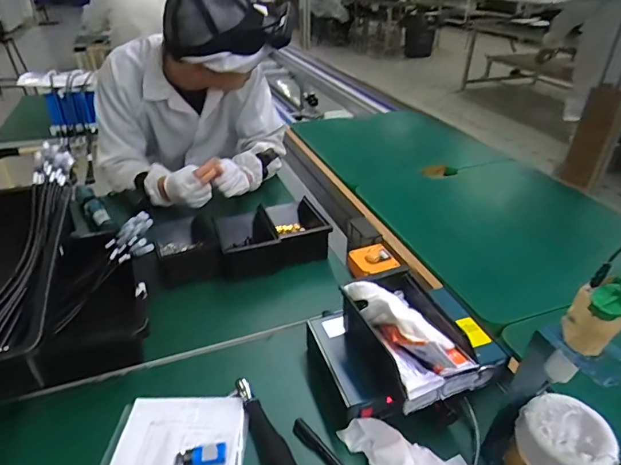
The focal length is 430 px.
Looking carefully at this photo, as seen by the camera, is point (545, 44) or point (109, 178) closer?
point (109, 178)

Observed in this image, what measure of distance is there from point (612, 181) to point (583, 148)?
3.313 feet

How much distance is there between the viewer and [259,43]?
879 millimetres

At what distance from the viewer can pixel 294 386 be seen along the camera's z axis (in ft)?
1.947

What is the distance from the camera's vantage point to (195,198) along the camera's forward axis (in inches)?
35.96

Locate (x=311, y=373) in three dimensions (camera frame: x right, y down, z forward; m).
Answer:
(0.001, 0.200, 0.611)

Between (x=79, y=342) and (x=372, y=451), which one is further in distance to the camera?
(x=79, y=342)

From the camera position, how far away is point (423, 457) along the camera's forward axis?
506 mm

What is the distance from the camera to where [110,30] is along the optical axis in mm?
2504

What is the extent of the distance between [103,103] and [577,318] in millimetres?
1027

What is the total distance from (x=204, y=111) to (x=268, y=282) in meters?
0.507

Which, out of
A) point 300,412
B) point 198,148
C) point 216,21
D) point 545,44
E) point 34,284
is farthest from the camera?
point 545,44

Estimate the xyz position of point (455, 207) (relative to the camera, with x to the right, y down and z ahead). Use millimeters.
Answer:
(523, -92, 1552)

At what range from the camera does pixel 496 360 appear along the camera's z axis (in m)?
0.564

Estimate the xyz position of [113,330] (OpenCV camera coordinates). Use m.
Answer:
(-0.280, 0.139, 0.614)

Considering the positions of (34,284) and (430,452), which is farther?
(34,284)

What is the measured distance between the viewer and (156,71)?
100.3 centimetres

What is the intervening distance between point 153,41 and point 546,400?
1043 millimetres

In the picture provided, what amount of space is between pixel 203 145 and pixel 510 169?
80.5 cm

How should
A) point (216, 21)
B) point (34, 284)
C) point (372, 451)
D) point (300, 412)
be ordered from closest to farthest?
point (372, 451) → point (300, 412) → point (34, 284) → point (216, 21)

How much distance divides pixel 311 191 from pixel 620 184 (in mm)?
1320

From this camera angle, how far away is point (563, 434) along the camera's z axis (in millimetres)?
461

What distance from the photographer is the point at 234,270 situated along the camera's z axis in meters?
0.808
